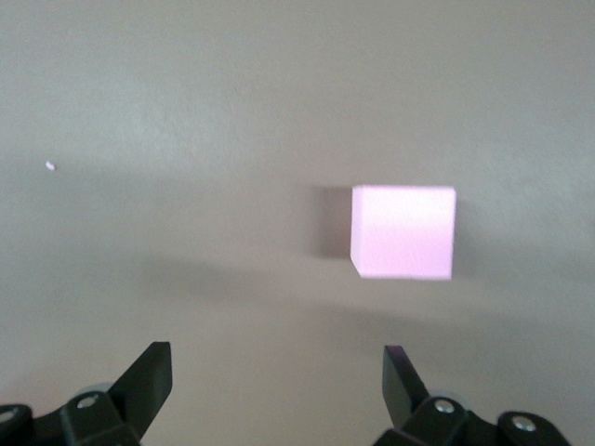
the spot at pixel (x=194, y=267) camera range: 31.1 centimetres
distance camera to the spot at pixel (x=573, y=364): 30.3 centimetres
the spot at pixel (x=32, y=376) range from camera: 33.0 centimetres
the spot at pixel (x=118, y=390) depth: 11.5 centimetres
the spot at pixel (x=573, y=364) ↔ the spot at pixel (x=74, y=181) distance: 45.4 centimetres
